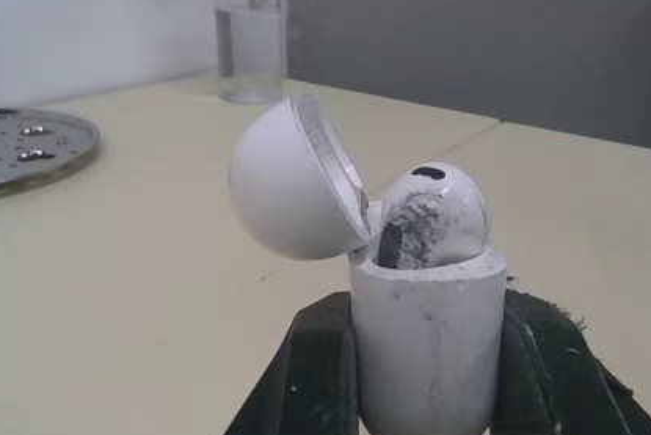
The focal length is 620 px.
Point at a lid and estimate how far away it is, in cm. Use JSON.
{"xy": [297, 193], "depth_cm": 7.6}
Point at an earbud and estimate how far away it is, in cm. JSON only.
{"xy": [436, 225], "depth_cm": 7.6}
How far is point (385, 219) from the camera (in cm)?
7.9
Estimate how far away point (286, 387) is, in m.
0.070
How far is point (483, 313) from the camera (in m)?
0.076
